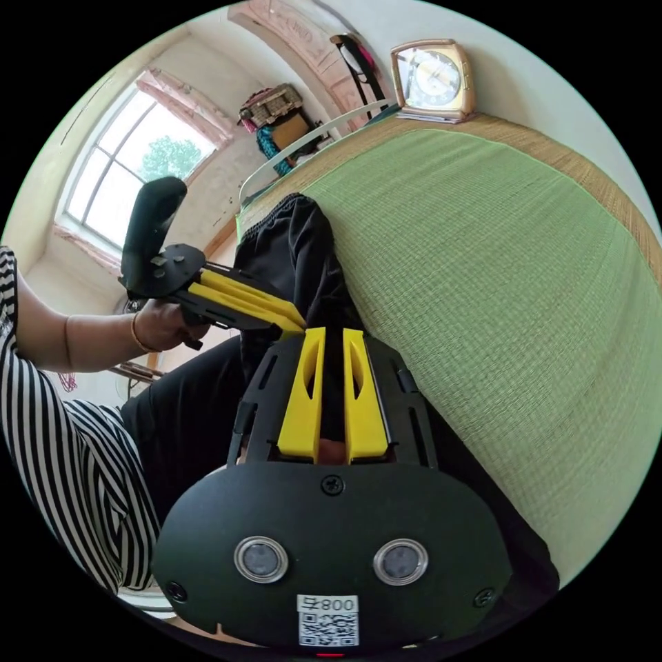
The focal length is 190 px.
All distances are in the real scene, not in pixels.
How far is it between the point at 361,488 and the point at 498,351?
18.3cm

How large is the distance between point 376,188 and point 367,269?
0.707 ft

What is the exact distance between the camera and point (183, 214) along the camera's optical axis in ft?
6.09

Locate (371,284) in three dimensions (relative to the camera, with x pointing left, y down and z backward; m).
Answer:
(-0.050, -0.069, -0.241)

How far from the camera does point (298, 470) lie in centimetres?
4.8

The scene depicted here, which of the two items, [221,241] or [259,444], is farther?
[221,241]

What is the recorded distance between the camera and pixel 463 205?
210 millimetres

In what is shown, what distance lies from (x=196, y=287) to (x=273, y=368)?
11.2 centimetres

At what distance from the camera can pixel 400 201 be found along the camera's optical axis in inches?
10.60

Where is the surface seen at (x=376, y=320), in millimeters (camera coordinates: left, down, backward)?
(-52, -21, -220)

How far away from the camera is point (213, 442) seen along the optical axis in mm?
253

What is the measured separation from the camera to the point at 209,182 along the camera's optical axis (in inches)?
67.37

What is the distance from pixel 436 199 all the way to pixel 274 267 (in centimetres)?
29.1

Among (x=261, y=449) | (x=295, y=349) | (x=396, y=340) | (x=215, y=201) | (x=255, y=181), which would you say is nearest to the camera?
(x=261, y=449)

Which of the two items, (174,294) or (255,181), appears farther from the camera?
(255,181)

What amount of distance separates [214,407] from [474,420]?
0.34 metres

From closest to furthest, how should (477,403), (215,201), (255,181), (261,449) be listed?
(261,449) → (477,403) → (255,181) → (215,201)

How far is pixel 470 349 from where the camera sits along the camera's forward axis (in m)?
0.16

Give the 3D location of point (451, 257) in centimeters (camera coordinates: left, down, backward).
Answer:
(-14.5, -9.8, -19.9)

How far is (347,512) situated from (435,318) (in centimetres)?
19.3

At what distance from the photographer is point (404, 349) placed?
7.60 inches

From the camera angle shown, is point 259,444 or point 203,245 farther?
point 203,245

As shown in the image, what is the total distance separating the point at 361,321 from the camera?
0.23 meters
